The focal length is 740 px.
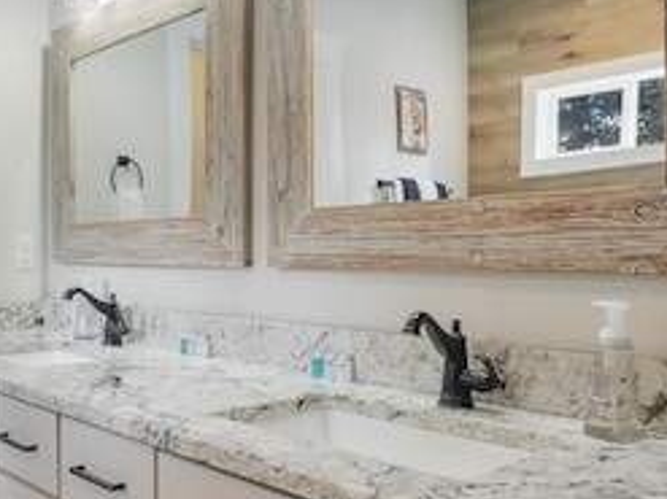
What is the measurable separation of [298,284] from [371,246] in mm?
262

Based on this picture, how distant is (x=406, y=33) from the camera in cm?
153

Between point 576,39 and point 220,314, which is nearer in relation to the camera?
point 576,39

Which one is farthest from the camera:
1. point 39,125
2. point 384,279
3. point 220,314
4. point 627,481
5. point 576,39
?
point 39,125

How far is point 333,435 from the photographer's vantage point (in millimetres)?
1459

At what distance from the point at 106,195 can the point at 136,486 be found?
1.28 meters

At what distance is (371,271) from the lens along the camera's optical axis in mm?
1576

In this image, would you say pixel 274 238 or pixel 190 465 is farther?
pixel 274 238

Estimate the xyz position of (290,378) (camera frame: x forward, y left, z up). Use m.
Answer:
(1.63, 0.11, -0.28)

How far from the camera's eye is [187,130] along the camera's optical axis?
1985 millimetres

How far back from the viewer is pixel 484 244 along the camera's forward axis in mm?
1403

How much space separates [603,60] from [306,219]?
0.66 meters

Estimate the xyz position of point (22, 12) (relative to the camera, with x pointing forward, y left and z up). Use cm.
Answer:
(243, 109, 83)

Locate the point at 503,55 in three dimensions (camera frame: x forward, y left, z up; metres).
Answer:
(1.40, -0.29, 0.34)

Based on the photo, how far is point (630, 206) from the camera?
125cm

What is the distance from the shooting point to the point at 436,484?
0.90 meters

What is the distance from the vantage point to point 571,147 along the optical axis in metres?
1.32

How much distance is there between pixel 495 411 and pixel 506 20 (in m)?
0.69

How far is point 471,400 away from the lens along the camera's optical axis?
53.4 inches

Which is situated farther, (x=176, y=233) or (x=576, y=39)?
(x=176, y=233)

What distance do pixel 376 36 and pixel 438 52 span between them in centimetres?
17

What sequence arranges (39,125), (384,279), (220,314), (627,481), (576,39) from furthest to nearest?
(39,125)
(220,314)
(384,279)
(576,39)
(627,481)

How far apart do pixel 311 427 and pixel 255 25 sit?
979mm
